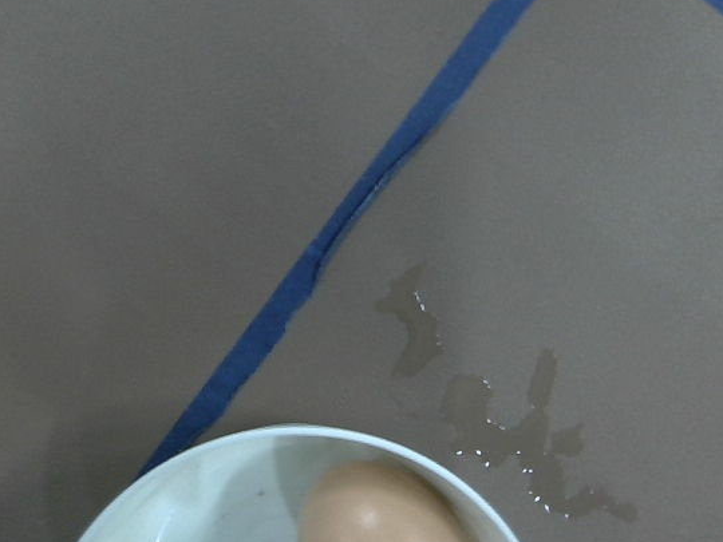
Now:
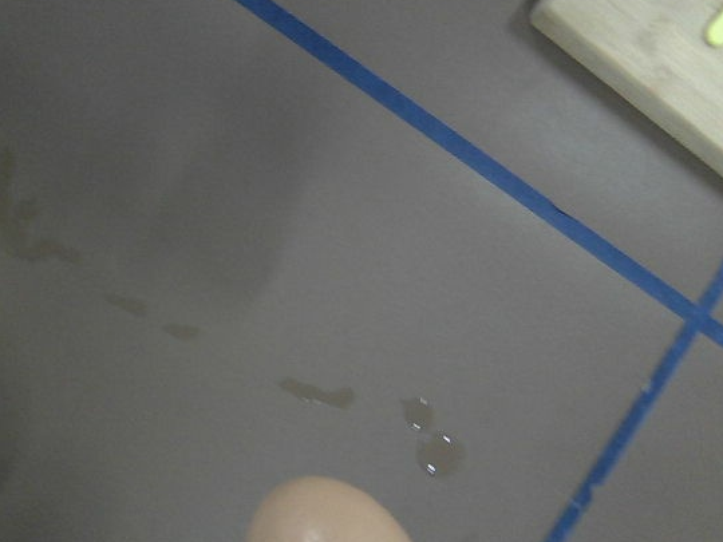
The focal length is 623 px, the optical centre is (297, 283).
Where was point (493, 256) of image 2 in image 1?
out of view
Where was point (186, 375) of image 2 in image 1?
out of view
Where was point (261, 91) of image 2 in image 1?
out of view
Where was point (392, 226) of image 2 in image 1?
out of view
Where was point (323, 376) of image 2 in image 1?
out of view
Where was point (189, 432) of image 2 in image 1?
out of view
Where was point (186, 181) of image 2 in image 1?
out of view
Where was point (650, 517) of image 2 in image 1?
out of view
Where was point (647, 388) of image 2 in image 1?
out of view
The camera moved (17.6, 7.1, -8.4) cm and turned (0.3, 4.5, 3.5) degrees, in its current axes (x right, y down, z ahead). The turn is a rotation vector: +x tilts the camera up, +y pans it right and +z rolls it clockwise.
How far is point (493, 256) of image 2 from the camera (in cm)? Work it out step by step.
Match in image 1: out of view, so can't triangulate
Depth ~ 30.6 cm
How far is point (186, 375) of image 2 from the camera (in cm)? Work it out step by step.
Match in image 1: out of view, so can't triangulate
Depth ~ 29.2 cm
